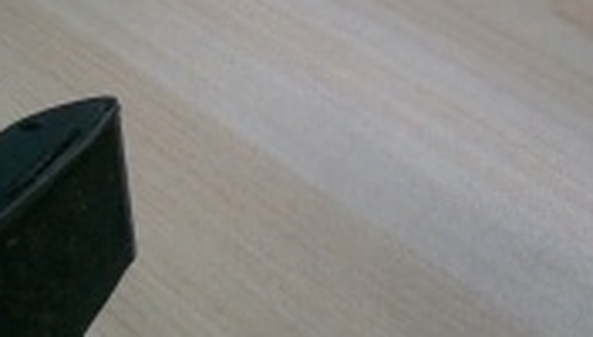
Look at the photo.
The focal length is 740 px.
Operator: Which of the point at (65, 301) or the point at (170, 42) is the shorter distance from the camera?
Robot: The point at (65, 301)
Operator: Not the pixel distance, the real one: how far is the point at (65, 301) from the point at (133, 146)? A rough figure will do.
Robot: About 8 cm
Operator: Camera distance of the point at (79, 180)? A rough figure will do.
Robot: About 8 cm
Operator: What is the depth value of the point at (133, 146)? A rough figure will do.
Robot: About 16 cm
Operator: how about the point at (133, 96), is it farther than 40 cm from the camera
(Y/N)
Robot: N
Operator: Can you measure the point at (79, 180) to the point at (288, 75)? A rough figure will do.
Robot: About 8 cm
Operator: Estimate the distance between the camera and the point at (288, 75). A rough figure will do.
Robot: About 15 cm
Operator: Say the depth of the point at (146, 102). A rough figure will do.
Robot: About 16 cm
